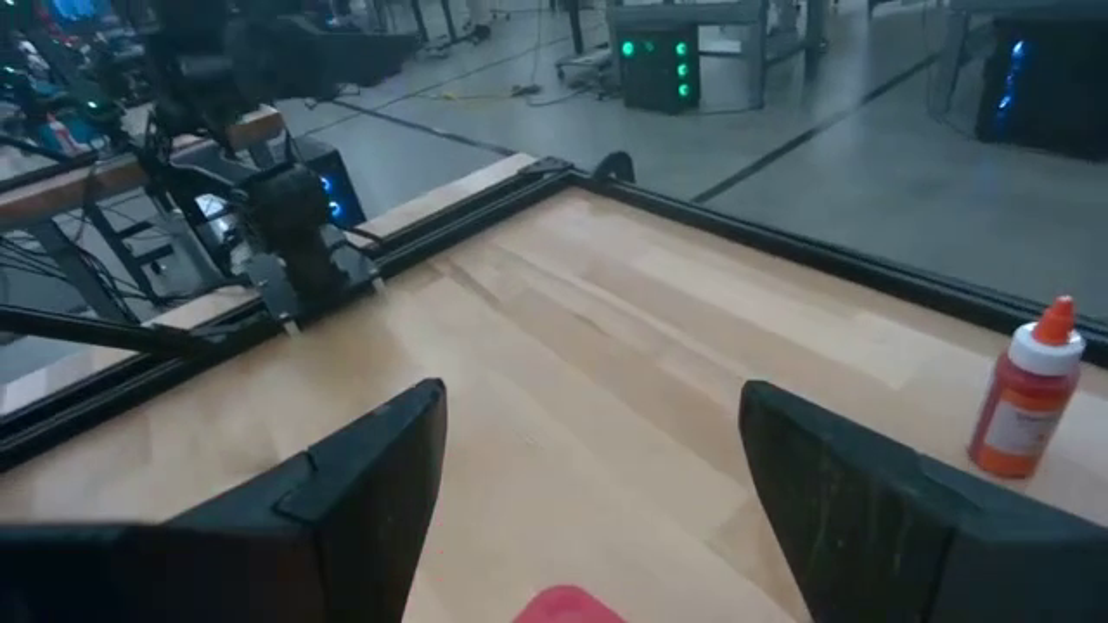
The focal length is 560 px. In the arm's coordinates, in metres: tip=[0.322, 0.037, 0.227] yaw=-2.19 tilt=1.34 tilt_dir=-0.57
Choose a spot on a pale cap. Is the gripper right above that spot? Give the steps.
Pale cap: at (1044, 353)
Where the gripper would land: below the image
Gap right in the image ≈ 0.211 m
Gap up in the image ≈ 0.142 m
Image right, in the arm's axes = (cos(yaw), sin(yaw)) = (cos(-2.19), sin(-2.19)) = (-0.580, -0.814)
Image up, in the arm's axes = (-sin(yaw), cos(yaw)) = (0.814, -0.580)
Move = gap right × image right + gap up × image up = 0.211 × (-0.580, -0.814) + 0.142 × (0.814, -0.580) = (-0.007, -0.254) m
New position = tip + move = (0.322, 0.037) + (-0.007, -0.254) = (0.315, -0.217) m
Distance to move = √((-0.007)² + (-0.254)²) = 0.254 m
Lined up (within 0.02 m)? 0.254 ≥ 0.02, so no
